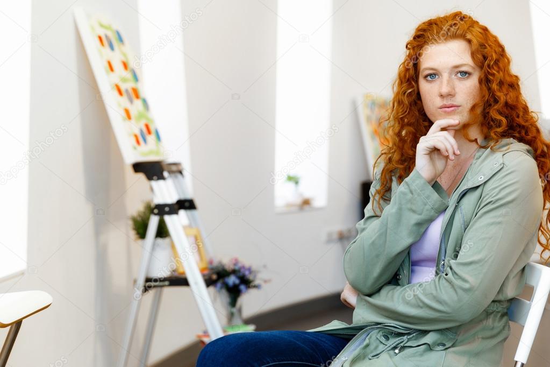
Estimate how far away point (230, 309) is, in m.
3.10
